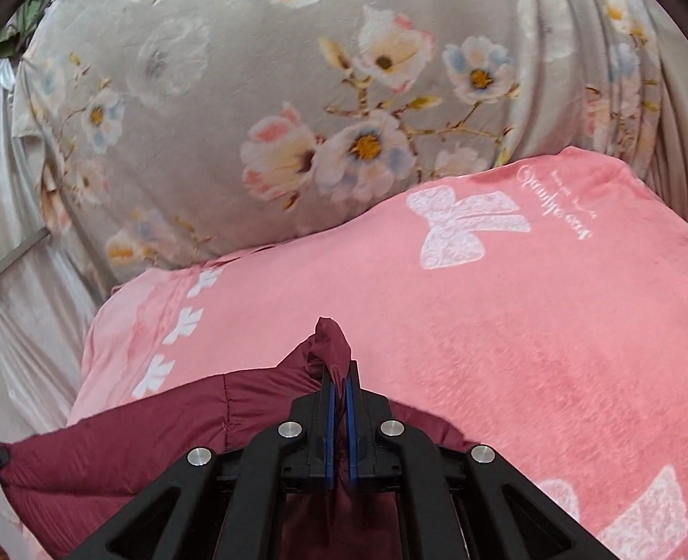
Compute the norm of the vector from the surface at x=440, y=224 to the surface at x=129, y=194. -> 29.3 inches
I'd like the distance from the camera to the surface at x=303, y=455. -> 2.7 inches
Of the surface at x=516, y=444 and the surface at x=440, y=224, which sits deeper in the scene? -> the surface at x=440, y=224
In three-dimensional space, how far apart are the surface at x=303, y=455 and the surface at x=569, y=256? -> 17.6 inches
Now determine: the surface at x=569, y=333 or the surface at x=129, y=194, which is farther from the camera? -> the surface at x=129, y=194
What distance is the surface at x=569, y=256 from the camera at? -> 13.3 inches
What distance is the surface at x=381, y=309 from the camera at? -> 15.9 inches
